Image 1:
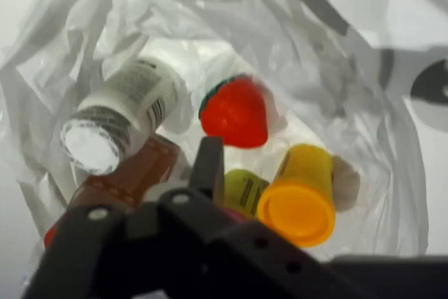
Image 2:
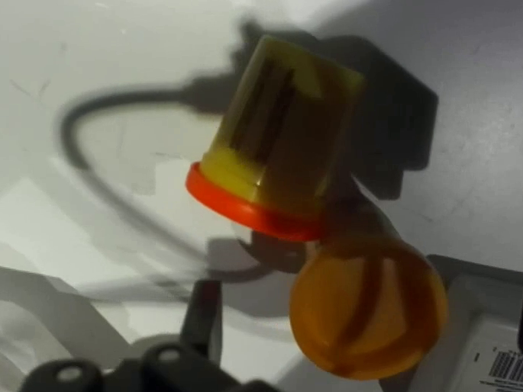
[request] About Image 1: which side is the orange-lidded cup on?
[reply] right
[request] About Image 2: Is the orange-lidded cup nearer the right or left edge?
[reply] right
